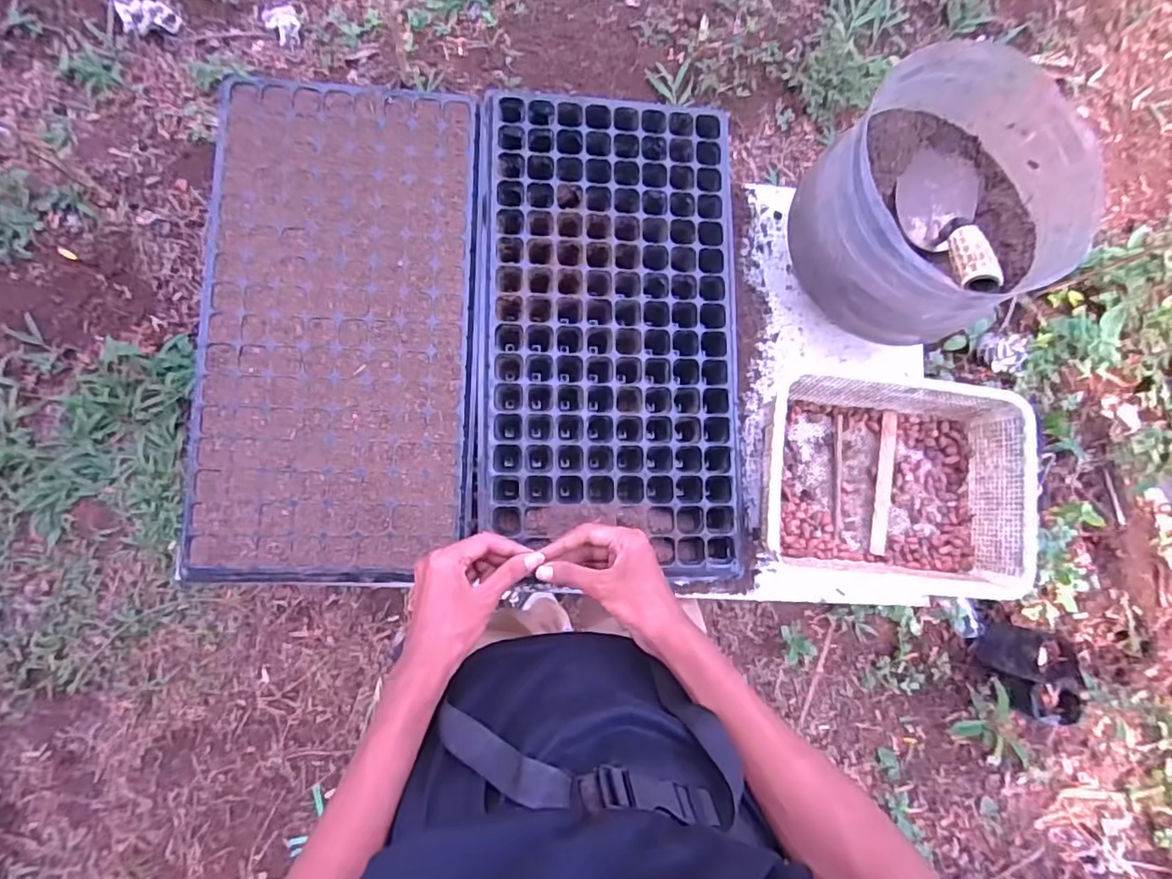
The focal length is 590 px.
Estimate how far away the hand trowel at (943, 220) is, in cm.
59.4
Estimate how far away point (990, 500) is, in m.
0.608
